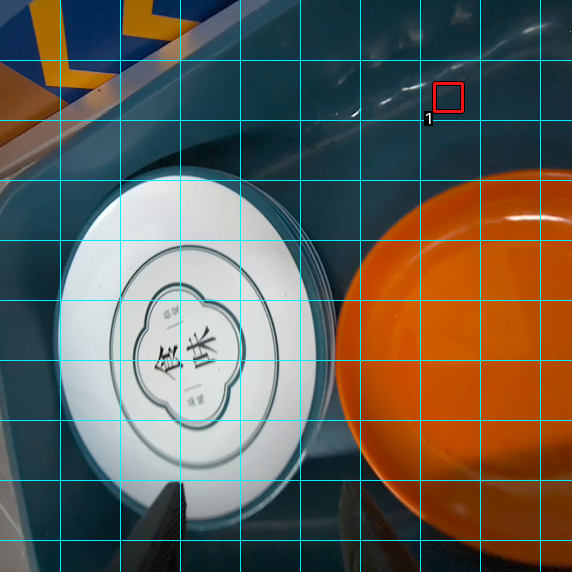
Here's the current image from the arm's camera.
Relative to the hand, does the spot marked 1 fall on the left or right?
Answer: From what I can see, right.
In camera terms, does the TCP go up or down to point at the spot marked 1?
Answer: Up, as the camera sees it.
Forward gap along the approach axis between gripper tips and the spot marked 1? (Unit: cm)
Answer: Looks like 13.3 cm.
